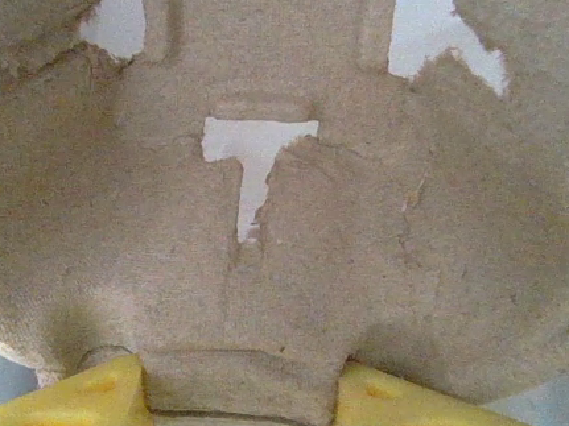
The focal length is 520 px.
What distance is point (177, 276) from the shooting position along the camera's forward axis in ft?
0.275

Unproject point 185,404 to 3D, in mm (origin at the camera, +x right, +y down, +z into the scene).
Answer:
(-16, 30, 82)

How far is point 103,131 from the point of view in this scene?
0.095 metres

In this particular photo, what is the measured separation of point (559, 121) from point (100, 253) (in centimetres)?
7.1

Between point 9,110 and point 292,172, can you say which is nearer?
point 9,110

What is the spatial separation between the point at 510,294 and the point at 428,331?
0.043 ft

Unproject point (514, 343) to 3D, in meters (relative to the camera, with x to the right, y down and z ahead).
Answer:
(0.034, 0.020, 0.082)

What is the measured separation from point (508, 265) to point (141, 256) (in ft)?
0.189

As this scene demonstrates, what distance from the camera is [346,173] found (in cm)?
9.5

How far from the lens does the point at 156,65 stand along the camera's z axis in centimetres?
10.1

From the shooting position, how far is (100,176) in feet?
0.300

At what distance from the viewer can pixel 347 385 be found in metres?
0.082

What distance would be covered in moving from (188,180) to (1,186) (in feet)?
0.104

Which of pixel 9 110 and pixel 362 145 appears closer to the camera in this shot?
pixel 9 110

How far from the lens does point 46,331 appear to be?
0.080 metres

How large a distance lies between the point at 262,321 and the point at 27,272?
3.8cm

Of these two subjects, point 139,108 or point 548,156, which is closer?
point 548,156

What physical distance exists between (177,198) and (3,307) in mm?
33

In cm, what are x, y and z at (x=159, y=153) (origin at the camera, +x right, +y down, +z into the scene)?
(-2.4, -1.1, 9.7)

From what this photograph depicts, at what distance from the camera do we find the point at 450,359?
85 millimetres

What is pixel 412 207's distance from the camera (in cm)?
8.8
